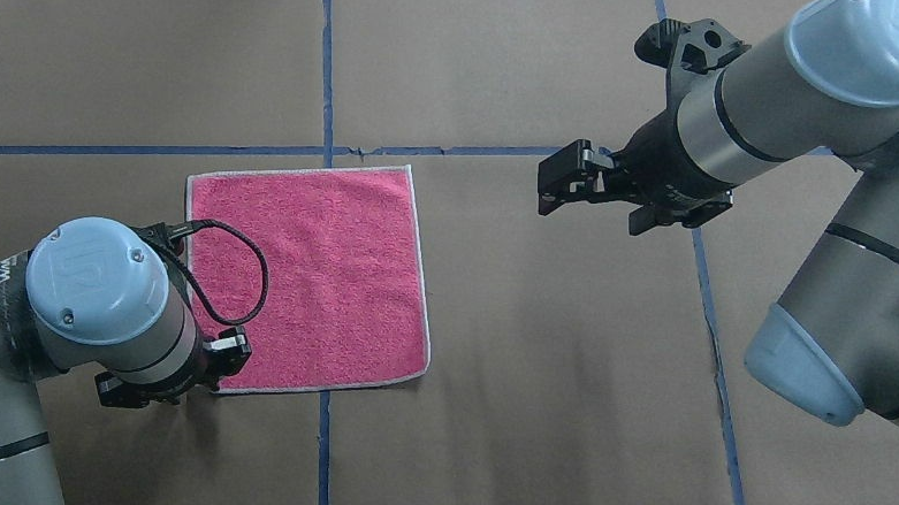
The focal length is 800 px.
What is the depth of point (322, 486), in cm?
76.9
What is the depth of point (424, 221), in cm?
86.9
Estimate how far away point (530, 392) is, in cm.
80.3
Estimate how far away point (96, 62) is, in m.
0.935
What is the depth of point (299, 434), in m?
0.788
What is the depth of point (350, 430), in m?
0.791
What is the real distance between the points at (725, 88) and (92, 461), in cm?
63.3
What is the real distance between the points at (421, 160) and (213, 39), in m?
0.286
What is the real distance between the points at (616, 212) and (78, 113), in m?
0.608
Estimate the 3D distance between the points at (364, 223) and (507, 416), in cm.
24.8
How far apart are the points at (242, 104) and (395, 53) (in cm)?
18.8
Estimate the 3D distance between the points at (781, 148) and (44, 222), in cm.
69.5
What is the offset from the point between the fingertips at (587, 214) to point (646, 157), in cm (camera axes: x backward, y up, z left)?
13.9, 3.7, -0.1
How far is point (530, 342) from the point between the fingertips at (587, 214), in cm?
16.0
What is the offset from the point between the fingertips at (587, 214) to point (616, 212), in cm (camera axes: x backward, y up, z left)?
-14.6, 0.8, -7.5
